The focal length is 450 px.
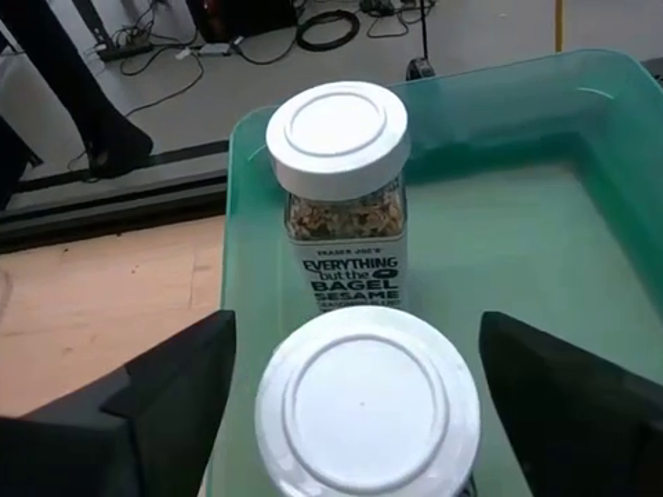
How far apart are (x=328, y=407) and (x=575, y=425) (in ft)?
0.144

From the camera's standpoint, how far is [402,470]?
8.1 cm

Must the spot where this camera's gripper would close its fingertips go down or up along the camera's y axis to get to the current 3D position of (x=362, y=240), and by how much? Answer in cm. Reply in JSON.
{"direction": "up", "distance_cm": 2.2}

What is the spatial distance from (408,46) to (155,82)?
1155 millimetres

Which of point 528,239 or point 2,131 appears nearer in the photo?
point 528,239

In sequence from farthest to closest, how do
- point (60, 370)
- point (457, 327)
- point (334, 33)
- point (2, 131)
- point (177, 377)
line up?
1. point (334, 33)
2. point (2, 131)
3. point (60, 370)
4. point (457, 327)
5. point (177, 377)

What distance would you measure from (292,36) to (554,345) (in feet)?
7.414

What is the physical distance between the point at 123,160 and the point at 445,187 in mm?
1643

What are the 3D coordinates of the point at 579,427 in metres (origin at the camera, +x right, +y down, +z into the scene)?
(0.040, 0.029, 0.073)

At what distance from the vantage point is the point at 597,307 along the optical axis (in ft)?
0.670

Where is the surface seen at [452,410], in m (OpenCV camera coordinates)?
(0.024, 0.032, 0.088)

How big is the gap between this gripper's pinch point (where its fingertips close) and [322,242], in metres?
0.052

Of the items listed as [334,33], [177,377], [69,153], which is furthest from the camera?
[334,33]

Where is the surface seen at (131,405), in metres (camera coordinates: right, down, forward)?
(-0.028, 0.022, 0.060)

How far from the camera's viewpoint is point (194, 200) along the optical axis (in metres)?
0.267

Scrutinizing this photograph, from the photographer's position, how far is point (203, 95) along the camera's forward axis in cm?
190.7

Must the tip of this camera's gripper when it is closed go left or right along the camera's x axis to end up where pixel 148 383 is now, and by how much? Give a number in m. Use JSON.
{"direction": "left", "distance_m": 0.035}

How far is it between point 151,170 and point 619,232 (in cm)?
167.8

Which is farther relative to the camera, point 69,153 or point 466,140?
point 69,153

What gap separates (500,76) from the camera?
220mm

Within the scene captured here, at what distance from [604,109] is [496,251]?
0.281 feet

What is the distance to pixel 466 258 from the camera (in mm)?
231

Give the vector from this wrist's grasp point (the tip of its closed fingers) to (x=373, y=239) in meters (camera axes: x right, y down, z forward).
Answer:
(0.008, -0.022, 0.047)

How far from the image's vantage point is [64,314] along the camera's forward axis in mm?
252

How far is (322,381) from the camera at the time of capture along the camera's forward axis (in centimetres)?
9.4

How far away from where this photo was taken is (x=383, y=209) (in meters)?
0.149

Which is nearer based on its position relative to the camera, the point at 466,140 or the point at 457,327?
the point at 457,327
